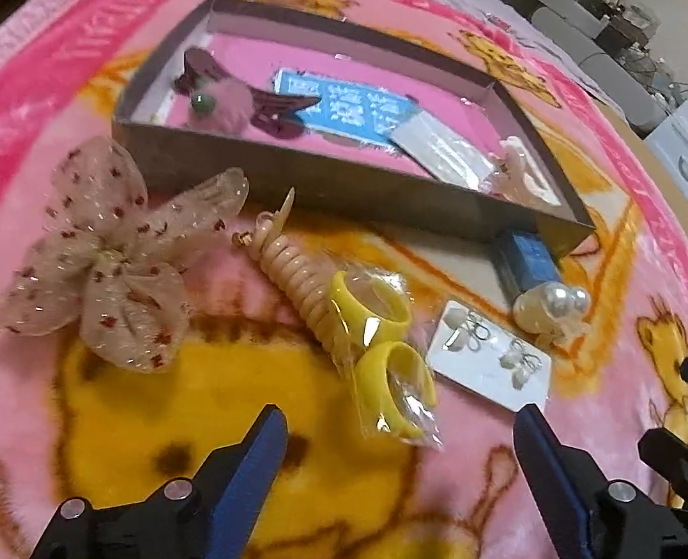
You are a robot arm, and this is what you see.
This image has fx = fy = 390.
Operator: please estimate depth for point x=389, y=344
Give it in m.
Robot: ~0.131m
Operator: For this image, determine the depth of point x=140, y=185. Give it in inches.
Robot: ~5.6in
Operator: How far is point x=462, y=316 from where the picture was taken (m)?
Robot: ~0.176m
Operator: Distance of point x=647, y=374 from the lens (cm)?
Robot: ~23.0cm
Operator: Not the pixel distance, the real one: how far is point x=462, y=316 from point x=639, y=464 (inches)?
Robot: ~6.6in
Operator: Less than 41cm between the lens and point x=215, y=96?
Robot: Yes
